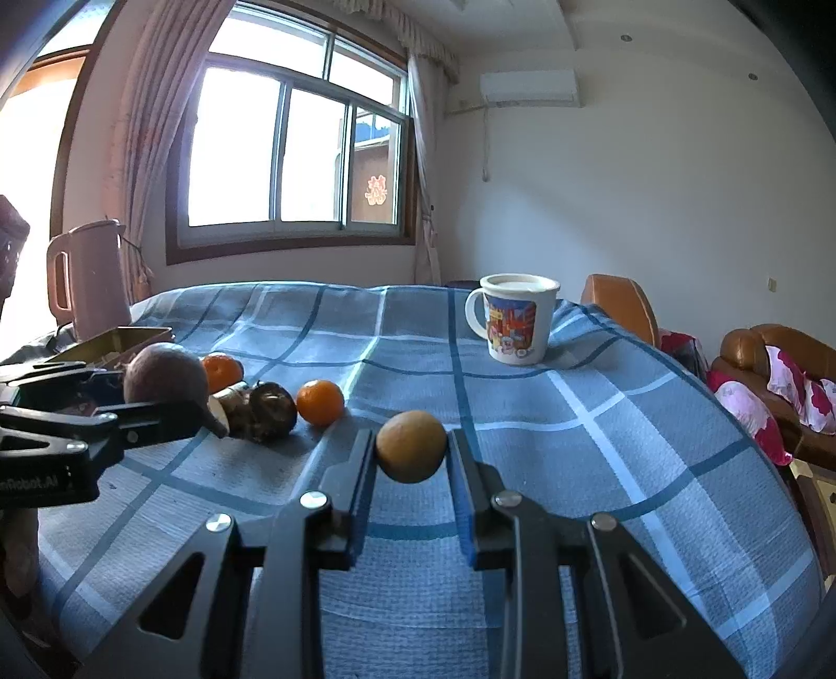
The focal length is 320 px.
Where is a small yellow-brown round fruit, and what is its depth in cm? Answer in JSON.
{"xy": [413, 439], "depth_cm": 10.9}
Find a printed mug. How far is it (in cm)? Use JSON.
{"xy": [518, 300], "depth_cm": 33.4}
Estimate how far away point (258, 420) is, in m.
0.200
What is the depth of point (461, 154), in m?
2.307
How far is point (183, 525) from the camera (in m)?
0.126
